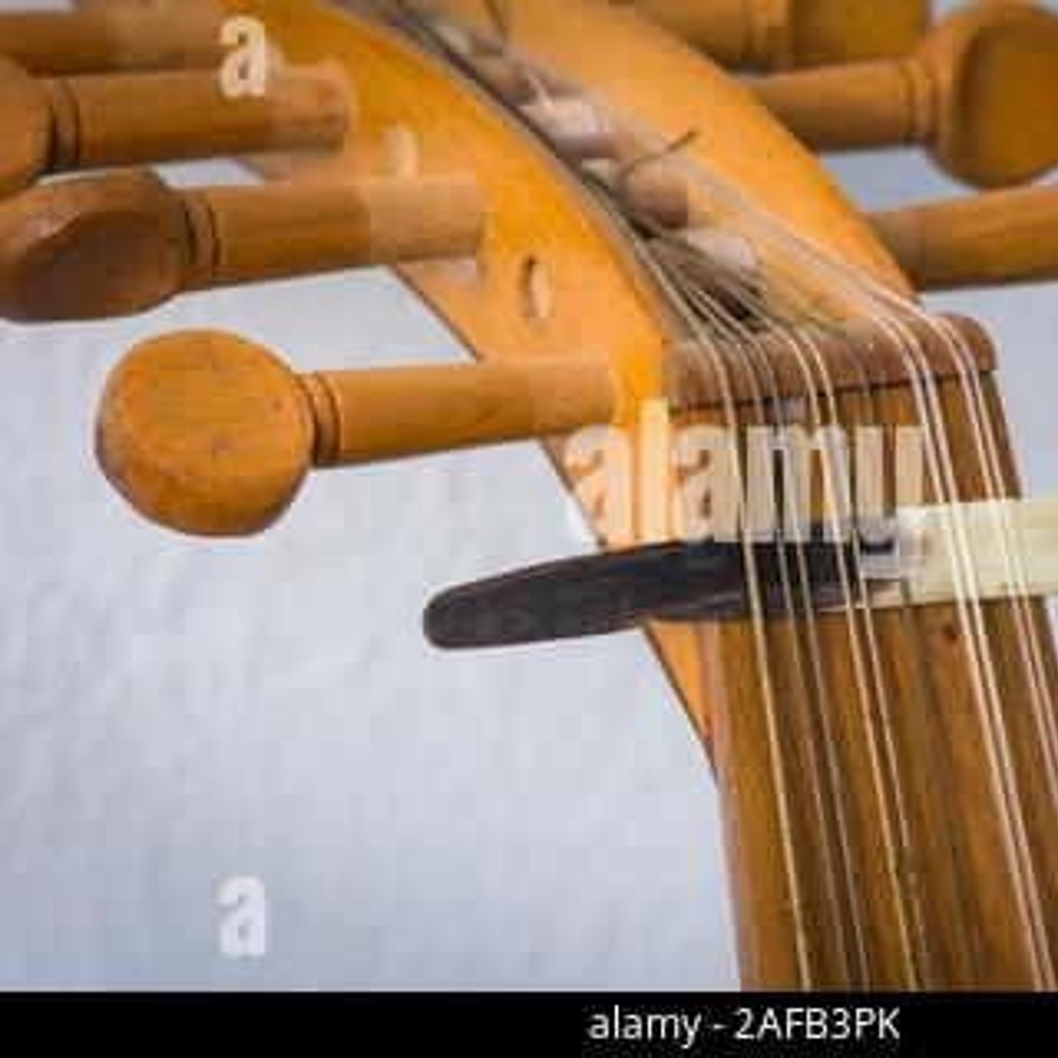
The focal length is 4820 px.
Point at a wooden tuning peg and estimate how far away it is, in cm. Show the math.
Pixel: (289, 424)
Edge pixels: (97, 444), (613, 391)
Size in pixels = sqrt((613 - 97)**2 + (444 - 391)**2) = 519 px
Actual size ~ 5.8 cm
Depth = focal length * actual size / size in pixels = 4820 * 5.8 / 519 = 53.9 cm
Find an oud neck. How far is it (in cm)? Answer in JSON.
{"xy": [910, 805], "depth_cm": 55.7}
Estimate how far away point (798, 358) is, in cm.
56.9
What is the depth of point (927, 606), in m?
0.564
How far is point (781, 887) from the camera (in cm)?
54.5
